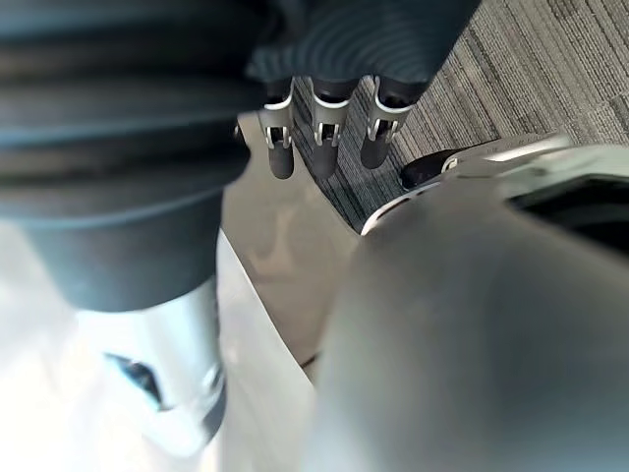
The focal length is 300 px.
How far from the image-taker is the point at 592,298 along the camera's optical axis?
8.3 centimetres

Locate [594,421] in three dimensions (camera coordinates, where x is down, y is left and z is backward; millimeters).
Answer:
(41, -67, -67)

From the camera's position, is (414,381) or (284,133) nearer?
(414,381)

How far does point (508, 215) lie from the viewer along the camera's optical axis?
12.5cm

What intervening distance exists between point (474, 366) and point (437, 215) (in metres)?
0.072

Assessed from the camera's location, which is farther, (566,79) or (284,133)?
(566,79)

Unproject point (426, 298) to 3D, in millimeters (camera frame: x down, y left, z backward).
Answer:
(18, -43, -107)

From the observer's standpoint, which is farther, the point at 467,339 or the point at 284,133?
the point at 284,133

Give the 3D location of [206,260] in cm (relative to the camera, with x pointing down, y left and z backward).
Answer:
(0.3, 2.2, -6.5)

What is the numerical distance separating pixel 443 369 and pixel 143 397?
8.2 cm

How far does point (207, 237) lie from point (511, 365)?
0.087 meters

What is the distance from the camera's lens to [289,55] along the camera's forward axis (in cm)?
5.9

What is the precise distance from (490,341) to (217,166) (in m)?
0.090

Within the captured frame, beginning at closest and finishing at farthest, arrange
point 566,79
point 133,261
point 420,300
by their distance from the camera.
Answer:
point 133,261 → point 420,300 → point 566,79

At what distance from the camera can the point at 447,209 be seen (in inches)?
5.44

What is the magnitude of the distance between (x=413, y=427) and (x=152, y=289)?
76 millimetres

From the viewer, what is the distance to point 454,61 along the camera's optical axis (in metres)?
0.553

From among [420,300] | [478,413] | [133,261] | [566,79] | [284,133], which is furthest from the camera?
[566,79]

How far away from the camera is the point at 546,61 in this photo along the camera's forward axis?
1.697ft

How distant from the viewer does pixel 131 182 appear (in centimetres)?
4.8

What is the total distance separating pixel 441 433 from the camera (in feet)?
0.251

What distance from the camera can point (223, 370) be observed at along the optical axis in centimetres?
8.5

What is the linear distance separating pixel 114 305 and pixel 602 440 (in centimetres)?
11.0
